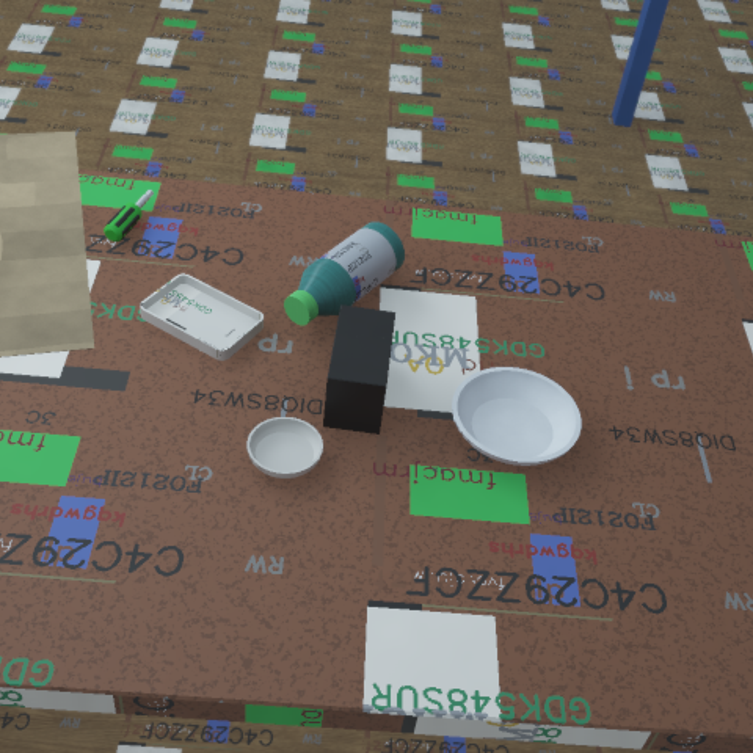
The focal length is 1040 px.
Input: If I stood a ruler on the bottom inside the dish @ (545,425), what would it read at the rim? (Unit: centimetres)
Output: 1.9
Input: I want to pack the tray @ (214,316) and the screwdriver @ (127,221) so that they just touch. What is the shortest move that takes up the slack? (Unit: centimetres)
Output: 8.3
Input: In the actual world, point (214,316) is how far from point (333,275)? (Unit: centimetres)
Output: 11.8
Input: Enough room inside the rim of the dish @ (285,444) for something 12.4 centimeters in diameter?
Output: no
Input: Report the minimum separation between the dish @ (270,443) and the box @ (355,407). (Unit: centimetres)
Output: 1.5
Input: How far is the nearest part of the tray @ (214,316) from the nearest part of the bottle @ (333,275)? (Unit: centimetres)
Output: 2.1
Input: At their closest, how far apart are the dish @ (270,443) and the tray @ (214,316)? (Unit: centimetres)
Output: 9.3
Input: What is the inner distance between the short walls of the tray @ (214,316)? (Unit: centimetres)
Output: 9.6
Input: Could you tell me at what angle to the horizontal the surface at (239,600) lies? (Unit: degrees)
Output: 0
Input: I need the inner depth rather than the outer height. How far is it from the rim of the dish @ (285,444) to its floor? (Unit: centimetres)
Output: 1.1
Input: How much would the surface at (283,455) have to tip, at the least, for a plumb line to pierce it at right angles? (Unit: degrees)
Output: 0
